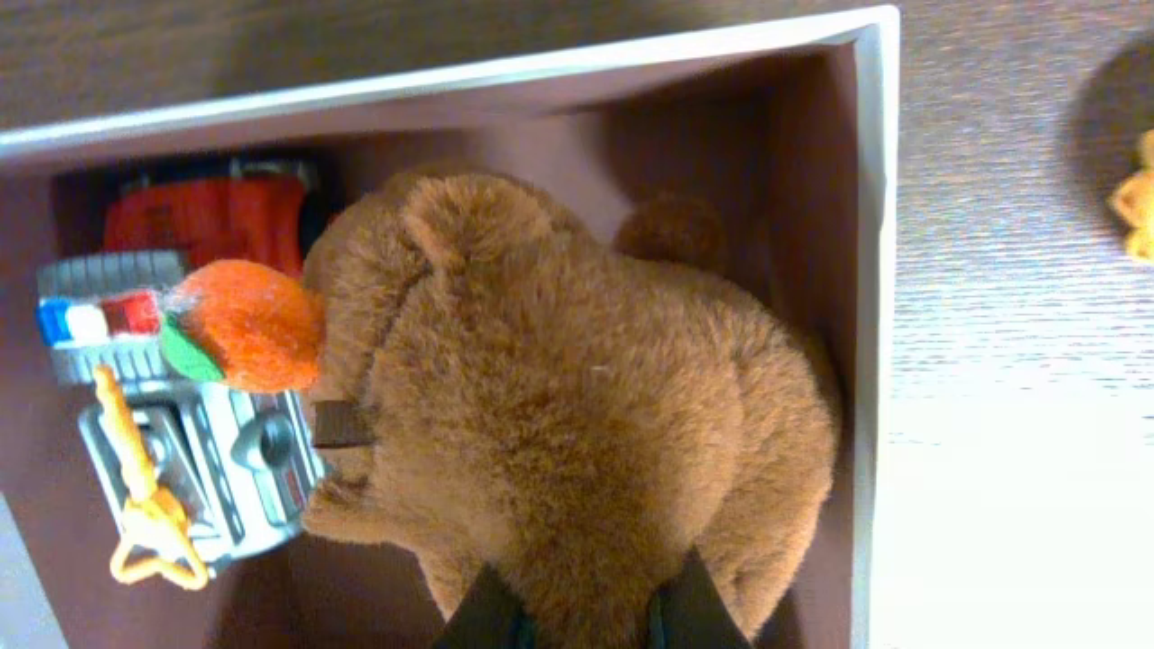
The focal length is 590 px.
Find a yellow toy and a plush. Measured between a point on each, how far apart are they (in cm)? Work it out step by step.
Yellow toy: at (1138, 199), depth ≈ 15.6 cm
Plush: at (577, 397), depth ≈ 7.5 cm
Difference in the image plane ≈ 15.8 cm
Depth difference = 15.6 - 7.5 = 8.1 cm
Total distance = √(difference in the image plane² + depth difference²) = √(15.8² + 8.1²) = 17.8 cm
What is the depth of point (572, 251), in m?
0.08
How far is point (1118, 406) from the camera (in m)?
0.18
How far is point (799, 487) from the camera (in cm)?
9.4
